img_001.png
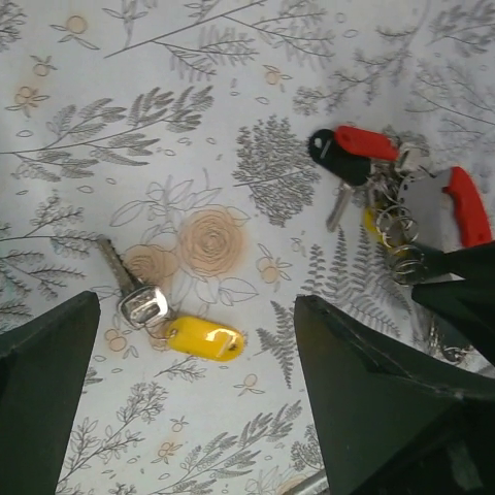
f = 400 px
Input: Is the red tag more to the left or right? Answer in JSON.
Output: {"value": "right"}
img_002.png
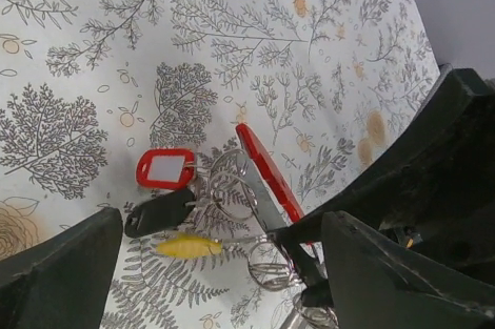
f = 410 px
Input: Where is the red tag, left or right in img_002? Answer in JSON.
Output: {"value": "left"}
